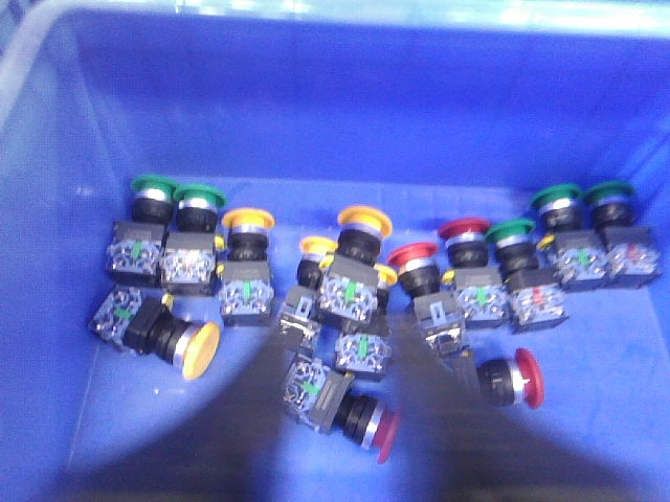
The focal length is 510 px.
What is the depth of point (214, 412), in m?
0.076
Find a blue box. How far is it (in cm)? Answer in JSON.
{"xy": [431, 112], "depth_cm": 35.4}
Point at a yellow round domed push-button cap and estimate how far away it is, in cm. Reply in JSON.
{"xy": [203, 345], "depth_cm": 32.6}
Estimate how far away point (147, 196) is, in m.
0.373
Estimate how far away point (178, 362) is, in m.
0.326
